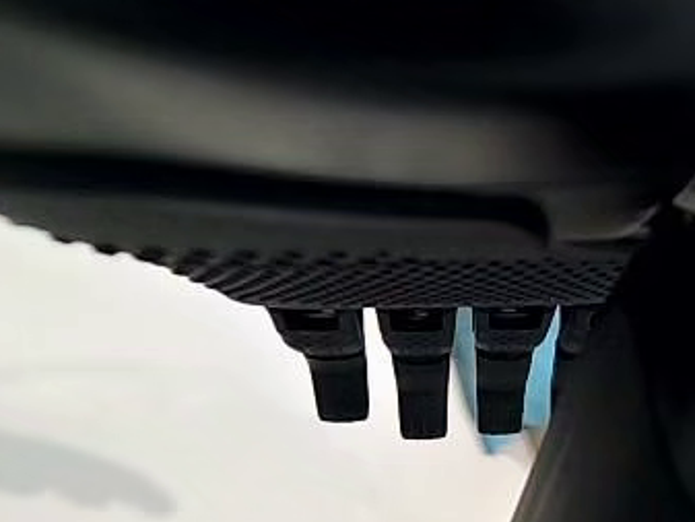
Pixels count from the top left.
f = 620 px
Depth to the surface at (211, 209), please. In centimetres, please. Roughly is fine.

Its depth is about 7 centimetres.

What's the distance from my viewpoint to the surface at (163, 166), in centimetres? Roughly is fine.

6 centimetres.

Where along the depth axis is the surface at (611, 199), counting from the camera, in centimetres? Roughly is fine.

About 6 centimetres.

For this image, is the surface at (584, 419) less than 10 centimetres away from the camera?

Yes

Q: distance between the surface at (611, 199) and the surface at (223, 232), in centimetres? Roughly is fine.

They're about 4 centimetres apart.

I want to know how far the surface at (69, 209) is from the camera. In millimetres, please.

Estimated at 69 millimetres.

